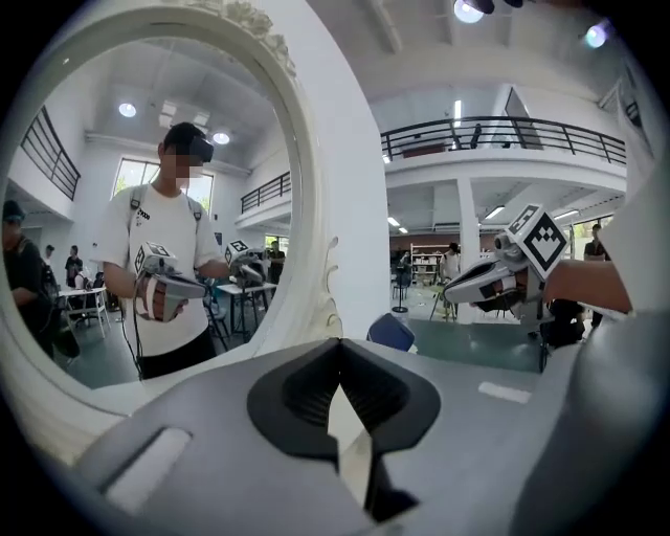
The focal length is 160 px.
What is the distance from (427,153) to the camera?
2.22 meters

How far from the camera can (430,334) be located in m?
2.04

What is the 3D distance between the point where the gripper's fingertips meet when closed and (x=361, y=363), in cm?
3.0

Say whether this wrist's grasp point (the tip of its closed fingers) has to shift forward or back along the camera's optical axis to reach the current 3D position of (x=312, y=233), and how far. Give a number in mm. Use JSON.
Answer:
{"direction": "forward", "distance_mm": 163}

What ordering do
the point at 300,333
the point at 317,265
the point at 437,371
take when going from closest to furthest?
the point at 437,371, the point at 300,333, the point at 317,265

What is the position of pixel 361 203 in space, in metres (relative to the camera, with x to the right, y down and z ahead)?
(0.084, -0.214, 0.522)

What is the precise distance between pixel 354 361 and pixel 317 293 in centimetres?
20.2

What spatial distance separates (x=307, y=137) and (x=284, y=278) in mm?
273

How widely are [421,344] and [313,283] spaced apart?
216.2 cm

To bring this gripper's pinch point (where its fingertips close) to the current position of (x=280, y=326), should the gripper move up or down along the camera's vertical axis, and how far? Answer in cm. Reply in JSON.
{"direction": "down", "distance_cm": 4.1}

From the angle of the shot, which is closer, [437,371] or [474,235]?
[437,371]

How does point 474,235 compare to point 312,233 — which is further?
point 474,235

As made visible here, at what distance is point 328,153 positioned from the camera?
32.4 cm

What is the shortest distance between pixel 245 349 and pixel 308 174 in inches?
12.83

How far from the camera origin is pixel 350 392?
0.296 ft

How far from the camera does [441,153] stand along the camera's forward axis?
1922 millimetres

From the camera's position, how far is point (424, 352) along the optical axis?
1.64 metres

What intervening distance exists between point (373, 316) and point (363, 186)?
21.74 inches

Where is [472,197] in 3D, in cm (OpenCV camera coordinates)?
(201.7, -102.1, 183.0)

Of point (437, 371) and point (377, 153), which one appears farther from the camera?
point (377, 153)

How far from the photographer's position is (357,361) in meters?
0.08

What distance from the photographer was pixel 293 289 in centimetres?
25.7

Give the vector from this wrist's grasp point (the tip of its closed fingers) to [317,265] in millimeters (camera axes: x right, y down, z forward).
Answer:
(-43, -54, 170)

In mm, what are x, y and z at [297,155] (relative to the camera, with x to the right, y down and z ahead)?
(-77, -217, 270)

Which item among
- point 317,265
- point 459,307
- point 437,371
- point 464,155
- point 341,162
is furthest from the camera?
point 459,307

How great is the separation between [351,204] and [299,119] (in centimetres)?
25.4

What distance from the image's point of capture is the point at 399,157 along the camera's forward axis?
8.147 feet
